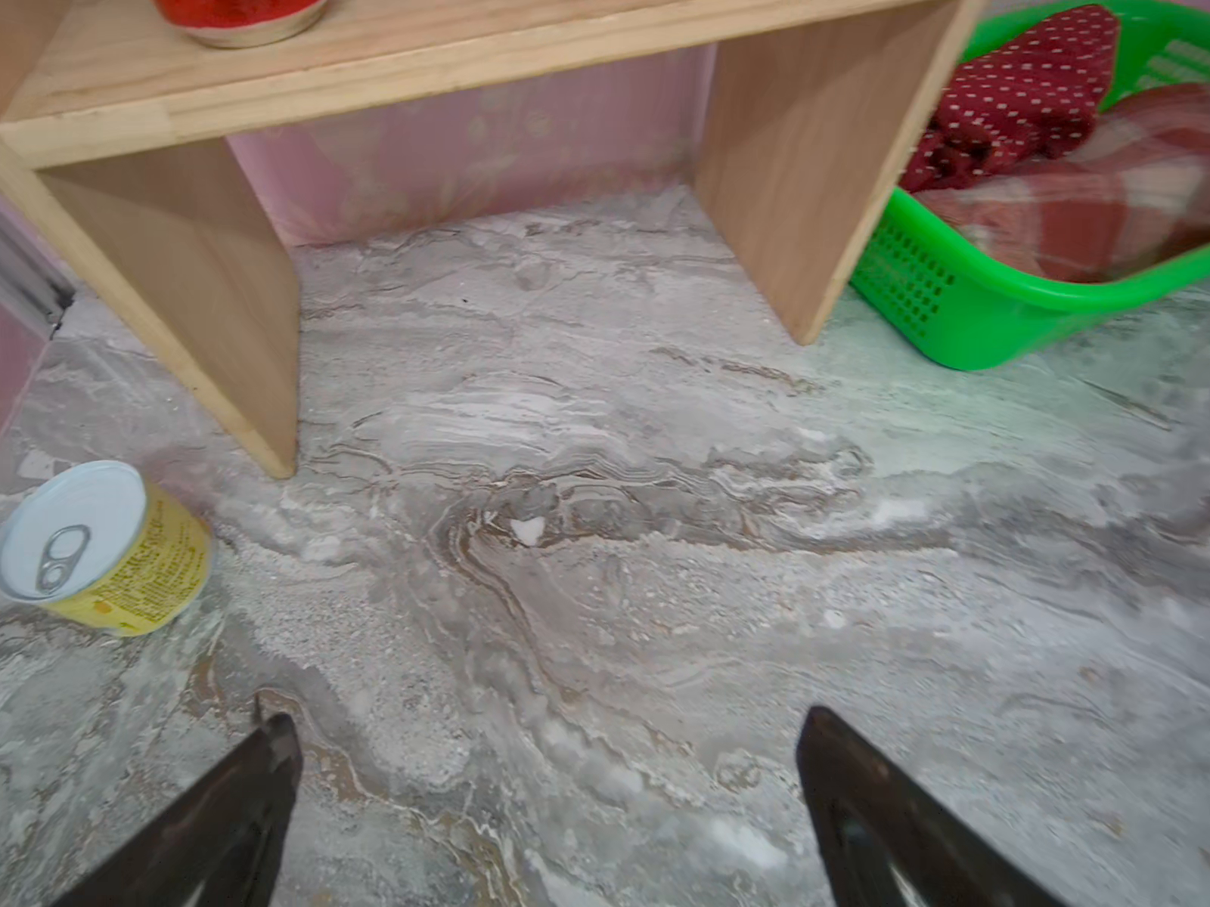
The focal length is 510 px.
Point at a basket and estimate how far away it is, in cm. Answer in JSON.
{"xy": [972, 310], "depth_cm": 31.3}
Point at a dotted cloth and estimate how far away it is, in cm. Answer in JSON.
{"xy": [1018, 102], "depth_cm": 36.1}
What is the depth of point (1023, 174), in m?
0.351
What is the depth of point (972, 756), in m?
0.242
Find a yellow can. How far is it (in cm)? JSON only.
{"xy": [105, 552], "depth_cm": 25.5}
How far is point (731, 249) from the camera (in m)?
0.442
